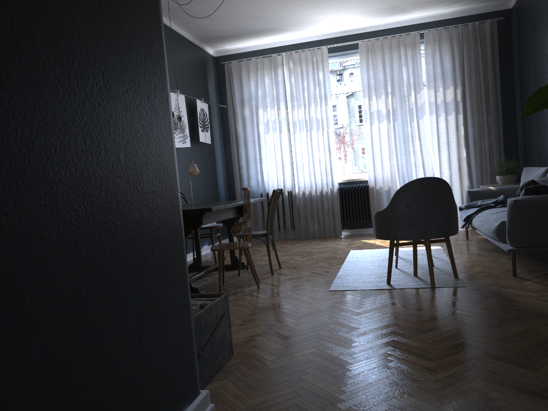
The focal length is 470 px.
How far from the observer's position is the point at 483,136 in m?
6.47

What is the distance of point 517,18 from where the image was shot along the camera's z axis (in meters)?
6.17

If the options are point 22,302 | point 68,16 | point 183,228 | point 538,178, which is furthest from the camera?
point 538,178

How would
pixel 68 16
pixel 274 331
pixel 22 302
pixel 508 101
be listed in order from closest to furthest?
pixel 22 302 < pixel 68 16 < pixel 274 331 < pixel 508 101

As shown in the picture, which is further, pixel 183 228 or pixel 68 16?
pixel 183 228

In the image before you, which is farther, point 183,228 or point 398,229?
point 398,229

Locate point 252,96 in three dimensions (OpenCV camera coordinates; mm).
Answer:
(-323, -1788, 7249)

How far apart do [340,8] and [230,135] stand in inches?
95.8

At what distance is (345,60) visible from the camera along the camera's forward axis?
7192 millimetres

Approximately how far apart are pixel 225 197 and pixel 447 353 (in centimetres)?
561

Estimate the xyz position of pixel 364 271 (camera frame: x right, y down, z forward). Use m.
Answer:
(0.82, 0.52, 4.29)

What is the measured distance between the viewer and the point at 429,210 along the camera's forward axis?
3.43 m

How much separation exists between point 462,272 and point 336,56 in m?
4.45

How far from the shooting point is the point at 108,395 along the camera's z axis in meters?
1.27

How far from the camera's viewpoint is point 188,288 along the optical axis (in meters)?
1.80

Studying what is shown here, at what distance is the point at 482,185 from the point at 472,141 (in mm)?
903

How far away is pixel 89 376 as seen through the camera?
1200 mm

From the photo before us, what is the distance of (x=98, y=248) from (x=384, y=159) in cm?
594

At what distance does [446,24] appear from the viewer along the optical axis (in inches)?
262

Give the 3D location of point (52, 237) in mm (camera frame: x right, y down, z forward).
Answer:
(-518, 57, 1108)

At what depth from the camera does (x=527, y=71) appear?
592cm

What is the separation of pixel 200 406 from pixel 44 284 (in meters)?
0.93

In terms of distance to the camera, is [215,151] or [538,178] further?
[215,151]
